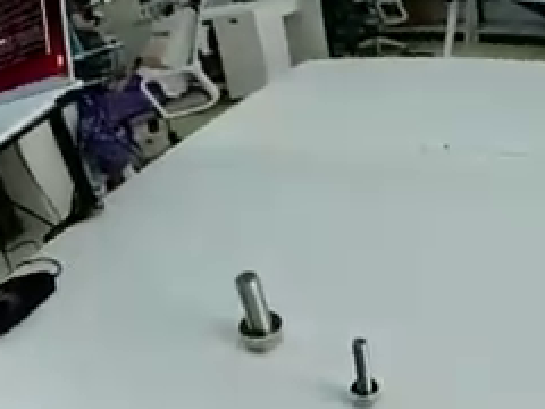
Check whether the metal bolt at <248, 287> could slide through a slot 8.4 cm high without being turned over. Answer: yes
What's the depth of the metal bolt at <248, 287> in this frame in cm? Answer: 36.9
